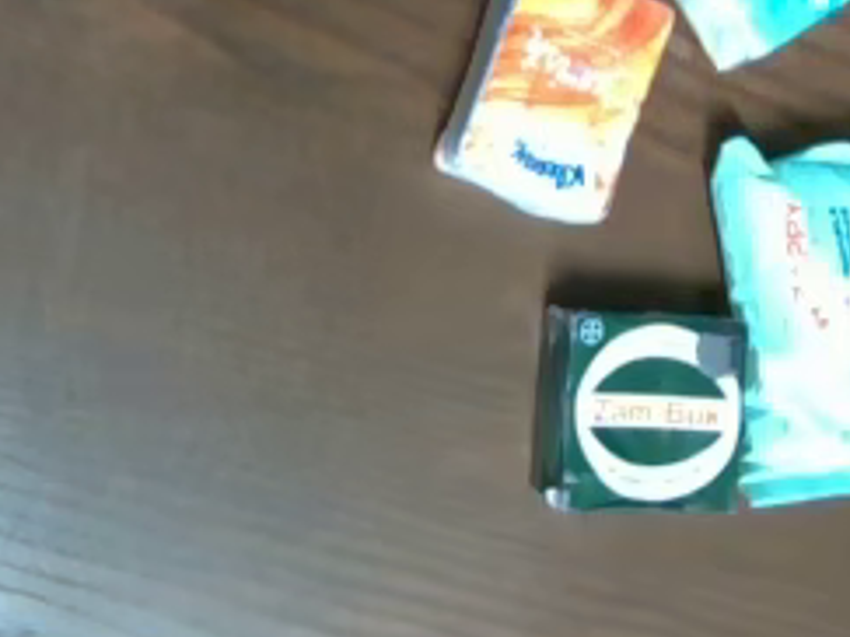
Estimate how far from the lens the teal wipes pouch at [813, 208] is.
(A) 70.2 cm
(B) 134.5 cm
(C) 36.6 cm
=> C
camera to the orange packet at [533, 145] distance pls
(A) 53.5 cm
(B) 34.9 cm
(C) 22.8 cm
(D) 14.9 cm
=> B
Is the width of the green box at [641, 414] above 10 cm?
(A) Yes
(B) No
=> B
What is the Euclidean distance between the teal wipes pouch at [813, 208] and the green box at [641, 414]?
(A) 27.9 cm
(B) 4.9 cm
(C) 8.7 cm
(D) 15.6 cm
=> C
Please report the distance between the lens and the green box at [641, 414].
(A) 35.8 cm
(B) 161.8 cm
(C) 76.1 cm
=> A
